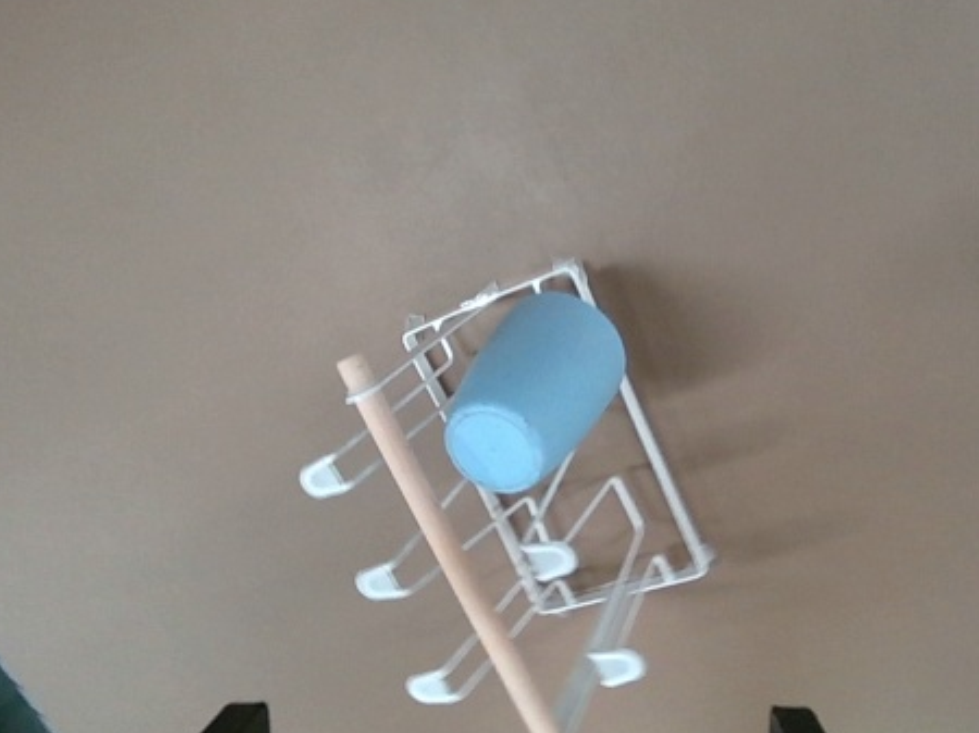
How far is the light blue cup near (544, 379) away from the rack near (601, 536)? That's roughly 21.2 centimetres.
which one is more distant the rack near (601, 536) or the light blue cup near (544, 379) I think the rack.
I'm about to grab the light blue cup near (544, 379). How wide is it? Best guess: 6.6 centimetres.
